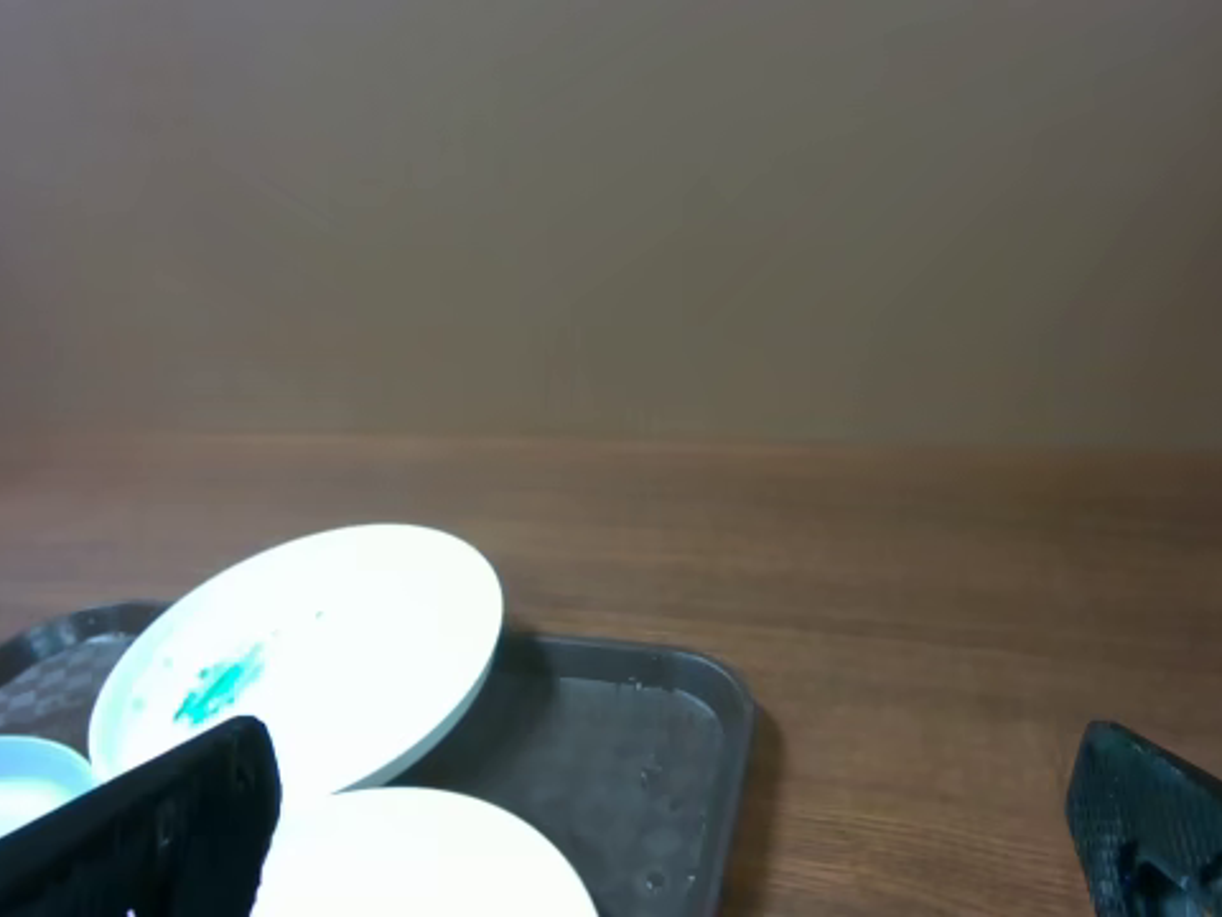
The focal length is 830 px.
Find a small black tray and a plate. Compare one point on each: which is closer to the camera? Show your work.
Small black tray: pixel (599, 739), depth ≈ 35.7 cm
Plate: pixel (329, 640), depth ≈ 41.7 cm
Compare the depths: 35.7 < 41.7
Answer: small black tray
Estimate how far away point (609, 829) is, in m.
0.315
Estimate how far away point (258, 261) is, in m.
0.664
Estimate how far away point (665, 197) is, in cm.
57.0
